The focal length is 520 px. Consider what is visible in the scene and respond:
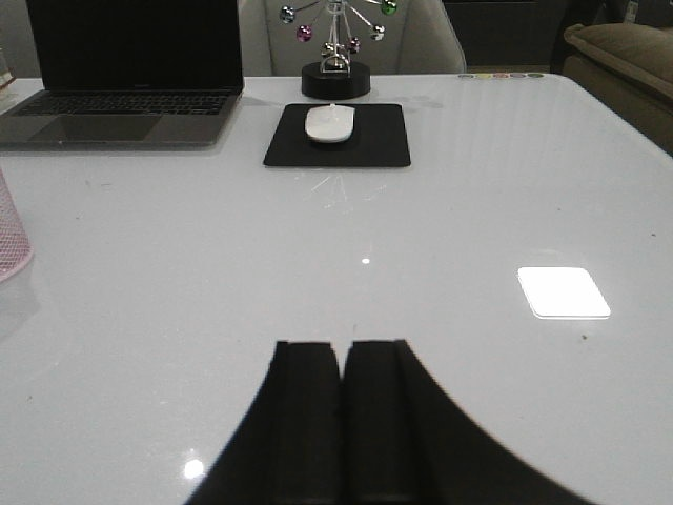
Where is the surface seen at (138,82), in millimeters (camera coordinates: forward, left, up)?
(781, 292, 236)

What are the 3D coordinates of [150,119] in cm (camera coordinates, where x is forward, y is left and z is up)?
(66.9, 23.4, 15.5)

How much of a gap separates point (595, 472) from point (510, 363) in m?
0.077

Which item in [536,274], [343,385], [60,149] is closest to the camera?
[343,385]

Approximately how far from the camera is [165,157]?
59.4cm

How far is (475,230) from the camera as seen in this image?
0.454 m

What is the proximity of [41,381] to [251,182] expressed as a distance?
282 mm

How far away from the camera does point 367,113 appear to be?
0.704 metres

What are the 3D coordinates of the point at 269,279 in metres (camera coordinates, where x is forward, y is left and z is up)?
(0.401, 0.049, -0.030)

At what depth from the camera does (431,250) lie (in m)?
0.430

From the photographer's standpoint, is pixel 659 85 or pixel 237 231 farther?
pixel 659 85

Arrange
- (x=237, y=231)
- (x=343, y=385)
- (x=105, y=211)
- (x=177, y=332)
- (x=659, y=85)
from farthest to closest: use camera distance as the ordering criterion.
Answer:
(x=659, y=85) → (x=105, y=211) → (x=237, y=231) → (x=177, y=332) → (x=343, y=385)

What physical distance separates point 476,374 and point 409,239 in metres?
0.152

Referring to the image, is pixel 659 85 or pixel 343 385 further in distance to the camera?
pixel 659 85

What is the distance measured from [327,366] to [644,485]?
0.237 meters

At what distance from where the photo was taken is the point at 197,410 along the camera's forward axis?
298 mm

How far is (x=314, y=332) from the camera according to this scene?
0.350m

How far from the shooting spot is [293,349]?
0.362ft

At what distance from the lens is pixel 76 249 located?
17.29 inches

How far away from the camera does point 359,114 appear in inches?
27.59

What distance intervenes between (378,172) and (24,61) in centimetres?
94.9

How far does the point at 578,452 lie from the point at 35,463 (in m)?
0.284
